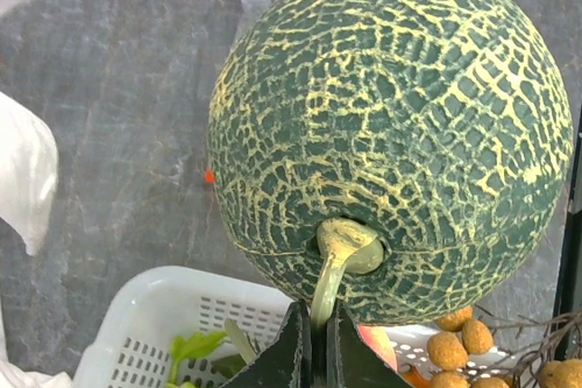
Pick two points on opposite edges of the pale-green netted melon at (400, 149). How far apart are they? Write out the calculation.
Physical span: about 10.6 cm
Edge pixels: (208, 149), (573, 149)
Span in the image = 573 - 208 = 365 px
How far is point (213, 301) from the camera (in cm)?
30.9
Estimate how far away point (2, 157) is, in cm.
16.2
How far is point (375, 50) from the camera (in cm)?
10.9
